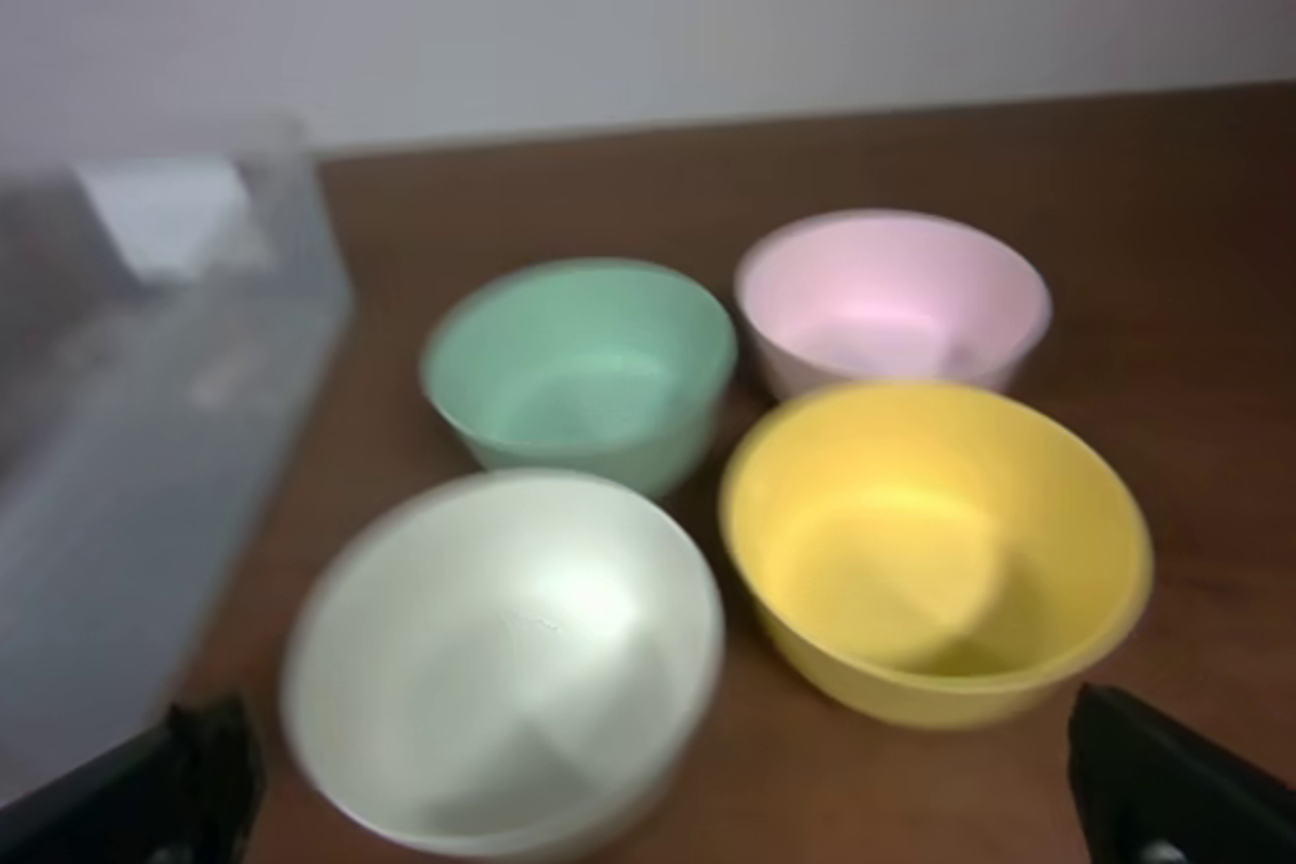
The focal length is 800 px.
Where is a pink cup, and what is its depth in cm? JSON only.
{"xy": [887, 294], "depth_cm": 38.1}
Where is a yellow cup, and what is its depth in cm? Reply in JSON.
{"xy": [936, 531], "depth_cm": 29.1}
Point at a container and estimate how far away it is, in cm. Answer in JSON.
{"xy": [581, 359], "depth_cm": 37.9}
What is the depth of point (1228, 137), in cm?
49.5
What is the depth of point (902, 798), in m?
0.226
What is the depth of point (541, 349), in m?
0.373
